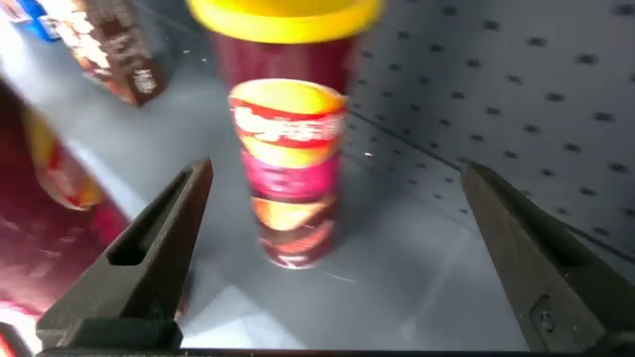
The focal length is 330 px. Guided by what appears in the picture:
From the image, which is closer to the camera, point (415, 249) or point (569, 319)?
point (569, 319)

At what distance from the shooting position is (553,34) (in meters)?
0.167

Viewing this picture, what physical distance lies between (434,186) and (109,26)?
1.167 feet

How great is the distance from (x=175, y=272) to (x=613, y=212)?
25.0 cm

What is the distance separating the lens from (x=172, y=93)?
424 millimetres

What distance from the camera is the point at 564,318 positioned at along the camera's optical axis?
7.2 cm

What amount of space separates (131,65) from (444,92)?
0.339 metres

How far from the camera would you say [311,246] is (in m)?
0.250

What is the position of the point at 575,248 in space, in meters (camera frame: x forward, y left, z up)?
(0.080, -0.064, -0.018)

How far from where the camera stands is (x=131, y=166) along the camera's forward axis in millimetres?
353

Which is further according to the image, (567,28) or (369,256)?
(369,256)

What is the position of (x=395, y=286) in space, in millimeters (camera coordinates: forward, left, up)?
(274, -67, -93)

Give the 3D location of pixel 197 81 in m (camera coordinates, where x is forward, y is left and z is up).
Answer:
(0.437, 0.157, 0.126)

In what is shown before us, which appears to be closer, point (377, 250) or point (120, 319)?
point (120, 319)

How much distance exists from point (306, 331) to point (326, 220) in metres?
0.092

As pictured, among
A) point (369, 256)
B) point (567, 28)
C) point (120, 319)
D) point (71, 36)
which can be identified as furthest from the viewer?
point (71, 36)

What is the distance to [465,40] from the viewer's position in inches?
7.74

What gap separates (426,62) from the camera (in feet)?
0.731

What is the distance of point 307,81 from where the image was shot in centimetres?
14.5

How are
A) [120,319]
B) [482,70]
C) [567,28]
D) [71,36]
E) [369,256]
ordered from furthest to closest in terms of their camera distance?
[71,36], [369,256], [482,70], [567,28], [120,319]

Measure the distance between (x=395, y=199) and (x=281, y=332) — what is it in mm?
158

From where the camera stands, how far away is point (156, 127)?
0.390 m
